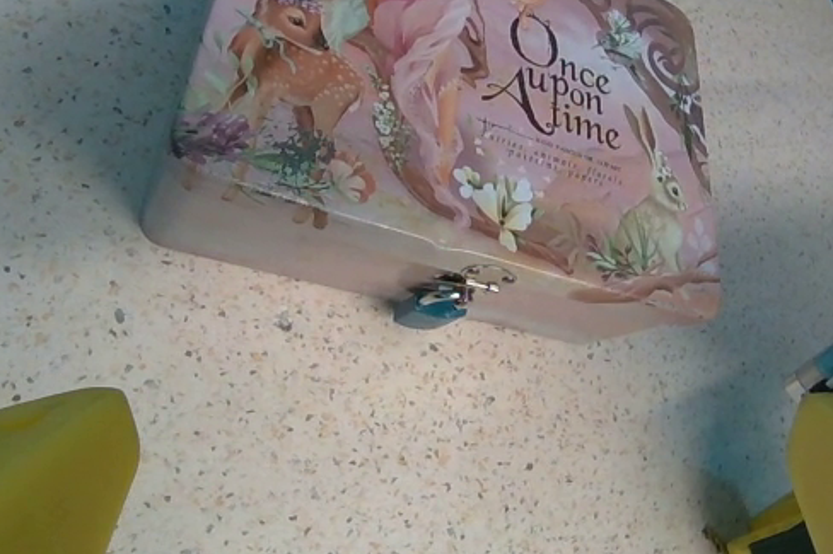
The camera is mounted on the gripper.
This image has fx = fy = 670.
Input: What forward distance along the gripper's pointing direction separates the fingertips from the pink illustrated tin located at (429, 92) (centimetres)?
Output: 17.7 centimetres
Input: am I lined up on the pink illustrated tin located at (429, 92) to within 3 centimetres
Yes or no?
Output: Yes
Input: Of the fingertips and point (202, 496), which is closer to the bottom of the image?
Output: Point (202, 496)
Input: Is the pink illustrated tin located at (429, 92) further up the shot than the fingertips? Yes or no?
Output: Yes
